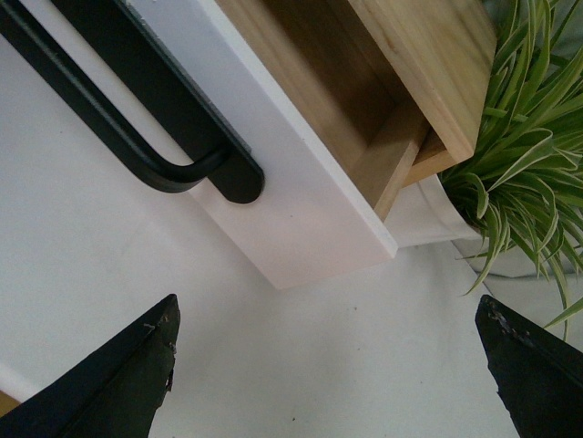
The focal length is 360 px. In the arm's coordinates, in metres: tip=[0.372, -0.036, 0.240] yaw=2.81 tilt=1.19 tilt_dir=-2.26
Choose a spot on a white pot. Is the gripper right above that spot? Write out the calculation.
White pot: at (422, 218)
Spot straight below the gripper: (93, 376)
Gap right in the picture: about 0.257 m
Gap up in the picture: about 0.174 m
Picture right, in the arm's axes = (cos(yaw), sin(yaw)) = (cos(2.81), sin(2.81)) = (-0.946, 0.326)
Picture up, in the arm's axes = (-sin(yaw), cos(yaw)) = (-0.326, -0.946)
Move = gap right * picture right + gap up * picture up = 0.257 * (-0.946, 0.326) + 0.174 * (-0.326, -0.946) = (-0.300, -0.081) m
Goal = tip + move = (0.372, -0.036) + (-0.300, -0.081) = (0.072, -0.117) m
Length of the move = sqrt((-0.300)^2 + (-0.081)^2) = 0.311 m
Lined up (within 0.02 m)? 0.311 >= 0.02, so no
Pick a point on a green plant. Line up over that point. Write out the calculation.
Green plant: at (516, 191)
Spot straight below the gripper: (93, 376)
Gap right in the picture: about 0.285 m
Gap up in the picture: about 0.176 m
Picture right, in the arm's axes = (cos(yaw), sin(yaw)) = (cos(2.81), sin(2.81)) = (-0.946, 0.326)
Picture up, in the arm's axes = (-sin(yaw), cos(yaw)) = (-0.326, -0.946)
Move = gap right * picture right + gap up * picture up = 0.285 * (-0.946, 0.326) + 0.176 * (-0.326, -0.946) = (-0.327, -0.074) m
Goal = tip + move = (0.372, -0.036) + (-0.327, -0.074) = (0.045, -0.110) m
Length of the move = sqrt((-0.327)^2 + (-0.074)^2) = 0.335 m
Lined up before moving (within 0.02 m)? 0.335 >= 0.02, so no
